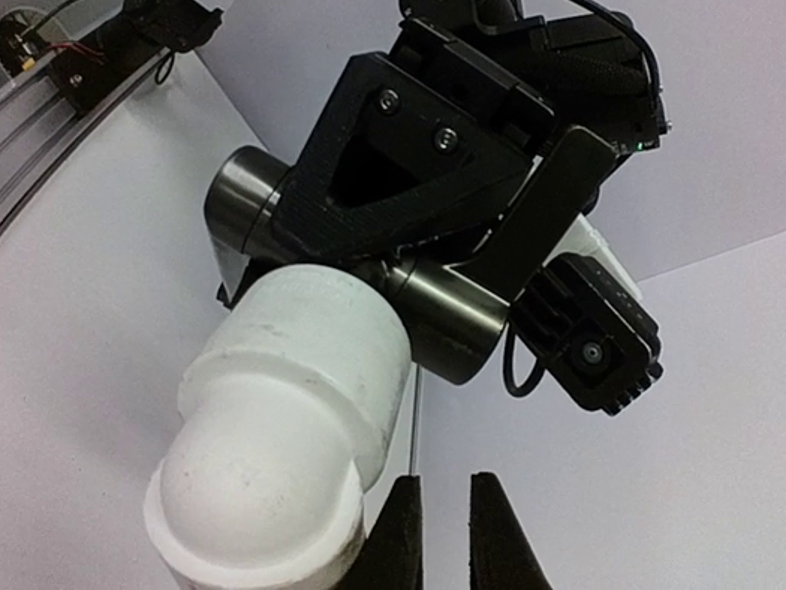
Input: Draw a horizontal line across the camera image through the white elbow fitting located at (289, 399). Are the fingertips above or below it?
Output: The fingertips appear below the white elbow fitting located at (289, 399) in the camera image.
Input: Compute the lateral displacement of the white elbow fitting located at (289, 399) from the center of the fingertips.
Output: Just about 2.5 centimetres left.
